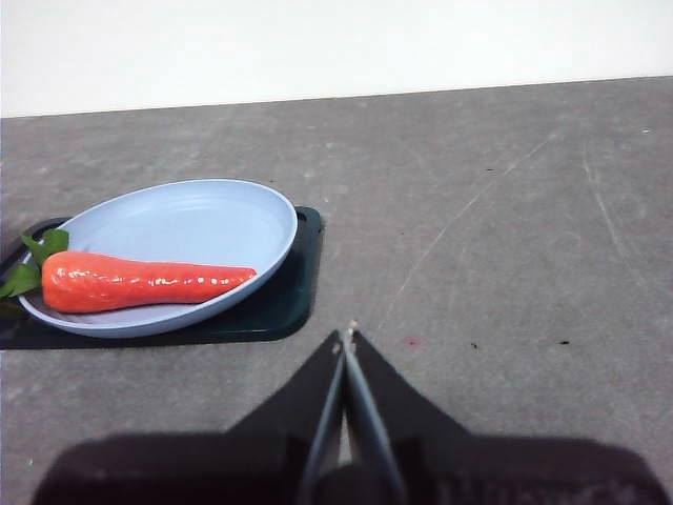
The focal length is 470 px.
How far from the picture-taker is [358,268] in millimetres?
360

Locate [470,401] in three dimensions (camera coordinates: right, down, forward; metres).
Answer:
(0.067, 0.080, 0.254)

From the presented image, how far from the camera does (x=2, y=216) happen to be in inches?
18.71

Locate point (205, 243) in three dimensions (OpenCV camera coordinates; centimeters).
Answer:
(-11.4, -0.6, 38.8)

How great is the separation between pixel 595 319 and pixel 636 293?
42 millimetres

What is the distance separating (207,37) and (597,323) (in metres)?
0.643

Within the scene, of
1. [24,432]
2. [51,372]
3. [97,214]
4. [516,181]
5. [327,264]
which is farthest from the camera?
[516,181]

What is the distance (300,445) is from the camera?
68mm

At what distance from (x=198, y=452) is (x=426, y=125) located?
0.593 metres

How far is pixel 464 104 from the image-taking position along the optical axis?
26.17 inches

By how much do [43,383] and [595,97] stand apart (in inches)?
27.35

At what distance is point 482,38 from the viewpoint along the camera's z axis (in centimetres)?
68.2

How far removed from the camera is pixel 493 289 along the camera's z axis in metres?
0.328

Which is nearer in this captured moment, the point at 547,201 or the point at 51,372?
the point at 51,372

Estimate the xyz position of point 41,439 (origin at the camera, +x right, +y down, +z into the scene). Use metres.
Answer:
(-0.162, 0.100, 0.253)

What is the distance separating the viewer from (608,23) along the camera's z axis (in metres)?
0.661

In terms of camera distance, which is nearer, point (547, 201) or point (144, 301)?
point (144, 301)

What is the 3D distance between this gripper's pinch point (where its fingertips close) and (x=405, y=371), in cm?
16.0

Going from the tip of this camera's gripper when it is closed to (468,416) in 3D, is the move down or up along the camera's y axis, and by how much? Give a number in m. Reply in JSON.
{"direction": "down", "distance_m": 0.056}

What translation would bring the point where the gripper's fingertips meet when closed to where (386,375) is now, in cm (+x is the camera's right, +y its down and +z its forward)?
(0.8, -0.3, -2.2)

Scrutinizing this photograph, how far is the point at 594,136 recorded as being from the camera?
53.5cm

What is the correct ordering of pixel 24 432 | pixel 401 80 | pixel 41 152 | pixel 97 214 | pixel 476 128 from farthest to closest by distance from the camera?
pixel 401 80 → pixel 41 152 → pixel 476 128 → pixel 97 214 → pixel 24 432

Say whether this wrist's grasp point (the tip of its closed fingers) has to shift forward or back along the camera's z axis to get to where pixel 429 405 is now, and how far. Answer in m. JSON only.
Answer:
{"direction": "back", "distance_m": 0.034}

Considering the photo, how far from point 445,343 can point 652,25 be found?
638 mm

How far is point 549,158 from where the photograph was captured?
1.626 ft

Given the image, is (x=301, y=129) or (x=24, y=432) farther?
(x=301, y=129)

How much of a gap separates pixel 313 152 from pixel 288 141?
0.174 feet
